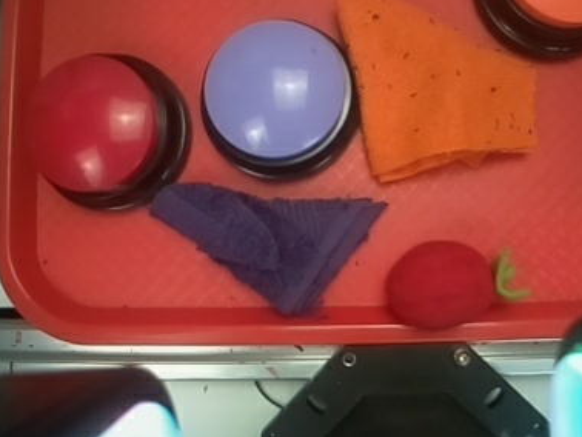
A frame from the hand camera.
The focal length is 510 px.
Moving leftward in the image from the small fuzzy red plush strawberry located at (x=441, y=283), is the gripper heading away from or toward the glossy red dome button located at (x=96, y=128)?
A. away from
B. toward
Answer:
B. toward
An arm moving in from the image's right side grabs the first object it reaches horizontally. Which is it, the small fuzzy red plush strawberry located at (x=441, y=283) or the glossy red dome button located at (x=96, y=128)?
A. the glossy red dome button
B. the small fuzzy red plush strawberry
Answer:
B. the small fuzzy red plush strawberry
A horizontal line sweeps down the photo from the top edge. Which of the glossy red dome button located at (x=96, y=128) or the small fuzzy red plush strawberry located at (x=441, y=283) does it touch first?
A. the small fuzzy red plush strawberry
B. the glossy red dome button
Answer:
B. the glossy red dome button
